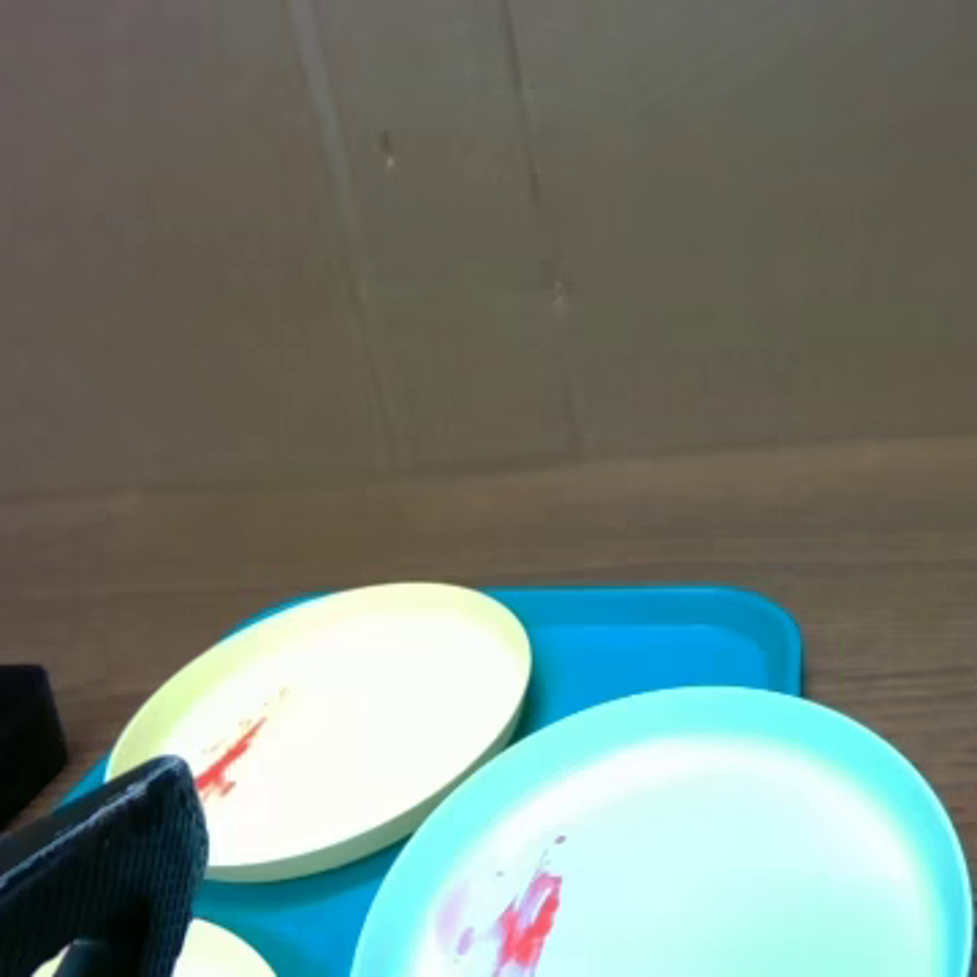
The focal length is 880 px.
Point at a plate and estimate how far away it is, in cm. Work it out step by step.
Location: (701, 837)
Edges: (419, 831), (953, 831)
Span in the image = 953 - 419 = 534 px
Actual span: about 17.6 cm
Distance = focal length * actual span / span in the image = 880 * 17.6 / 534 = 29.0 cm
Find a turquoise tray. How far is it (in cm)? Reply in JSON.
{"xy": [622, 639], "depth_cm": 42.9}
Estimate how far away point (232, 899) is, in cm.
31.9
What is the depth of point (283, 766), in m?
0.380
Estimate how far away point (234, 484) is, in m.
0.719
